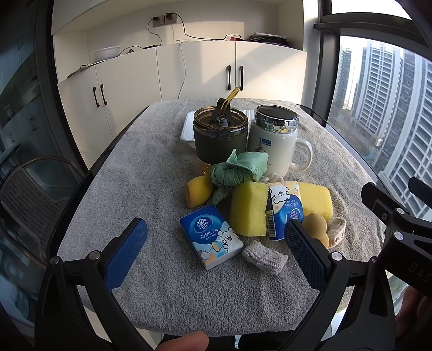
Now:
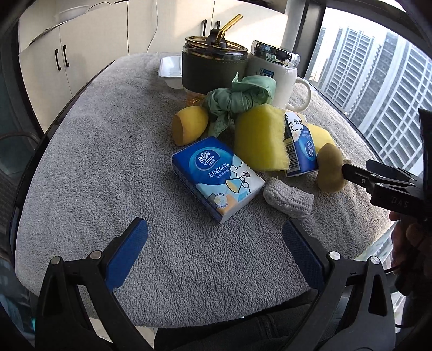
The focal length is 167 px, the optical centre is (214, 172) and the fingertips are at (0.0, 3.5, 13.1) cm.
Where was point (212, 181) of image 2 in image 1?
[202, 241]
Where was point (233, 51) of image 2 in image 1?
[233, 128]
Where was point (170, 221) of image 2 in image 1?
[173, 263]
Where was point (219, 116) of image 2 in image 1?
[220, 186]
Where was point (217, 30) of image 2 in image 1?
[223, 100]
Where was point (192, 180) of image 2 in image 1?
[190, 238]
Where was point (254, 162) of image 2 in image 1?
[238, 228]
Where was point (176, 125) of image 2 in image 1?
[187, 192]
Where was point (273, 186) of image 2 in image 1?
[250, 248]
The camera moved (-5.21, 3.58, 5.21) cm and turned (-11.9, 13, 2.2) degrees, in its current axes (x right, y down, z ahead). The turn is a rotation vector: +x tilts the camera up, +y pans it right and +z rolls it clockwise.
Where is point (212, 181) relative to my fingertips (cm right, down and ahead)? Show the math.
In image 1: (202, 241)
Lens distortion: small
Without the rotation = (202, 241) rotated by (11.9, -13, -2.2) degrees = (166, 206)
Shift in x = 166 - 212 = -46 px
Pixels from centre = 166 - 214 = -48 px
Depth = (focal length * move right - pixels from centre * move ahead) / shift = (167 * (-5.21) - (-48) * 5.21) / (-46) = (-870.07 - (-250.08)) / (-46) = -619.99 / (-46) = 13.5 cm
Right of the camera = (x - centre x) * depth / focal length = (212 - 214) * 13.5 / 167 = -0.2 cm
Down from the camera = (y - centre y) * depth / focal length = (181 - 172) * 13.5 / 167 = 0.7 cm
Offset = (right, down, depth) - fingertips = (-0.2, 0.7, 13.5) - (0.0, 3.5, 13.1) = (-0.2, -2.8, 0.4) cm
Would the fingertips close on that exact spot? no
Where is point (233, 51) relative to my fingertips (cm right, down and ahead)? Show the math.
In image 1: (233, 128)
Lens distortion: too large to triangulate
Depth by eye: about 15.8 cm
Right of the camera: about 2.3 cm
Down from the camera: about -14.3 cm
Offset = (right, down, depth) - fingertips = (2.3, -14.3, 15.8) - (0.0, 3.5, 13.1) = (2.3, -17.8, 2.7) cm
Would the fingertips close on that exact spot? no
